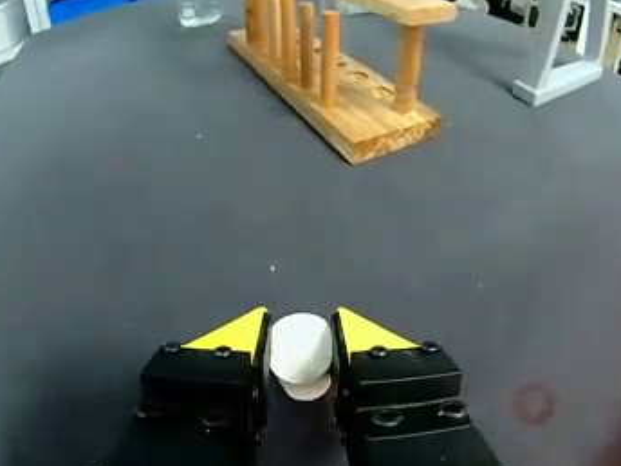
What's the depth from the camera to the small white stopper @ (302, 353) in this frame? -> Approximately 0.096m.
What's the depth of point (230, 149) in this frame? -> Approximately 0.224m.
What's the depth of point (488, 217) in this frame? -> Approximately 0.178m.
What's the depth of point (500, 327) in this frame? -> Approximately 0.137m.
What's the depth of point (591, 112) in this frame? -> Approximately 0.253m.
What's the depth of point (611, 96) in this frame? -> Approximately 0.278m.
